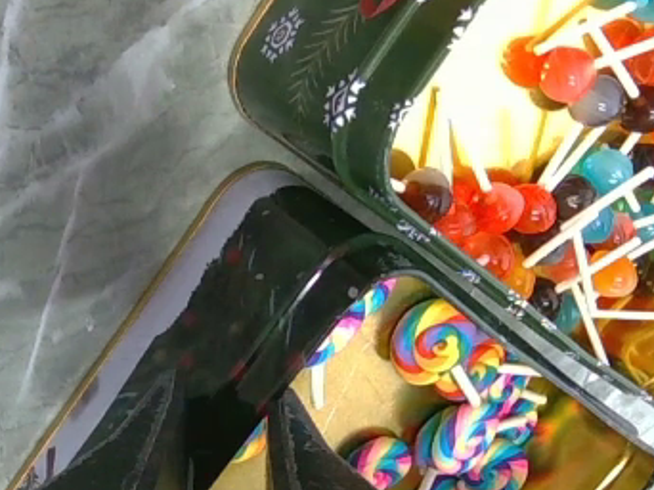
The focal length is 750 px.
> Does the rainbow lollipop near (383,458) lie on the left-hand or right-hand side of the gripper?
right
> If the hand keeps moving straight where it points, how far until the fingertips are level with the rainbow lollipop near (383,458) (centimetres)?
3.7 centimetres
